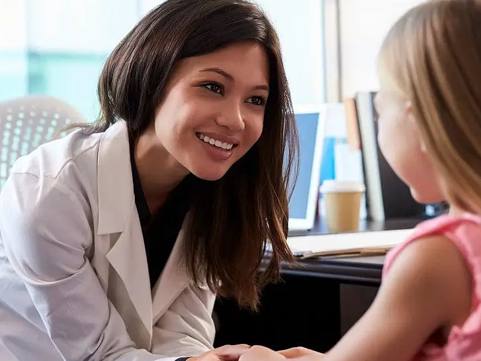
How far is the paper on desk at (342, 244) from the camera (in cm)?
168.8
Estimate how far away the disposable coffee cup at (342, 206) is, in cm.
205.9
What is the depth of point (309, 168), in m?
2.242
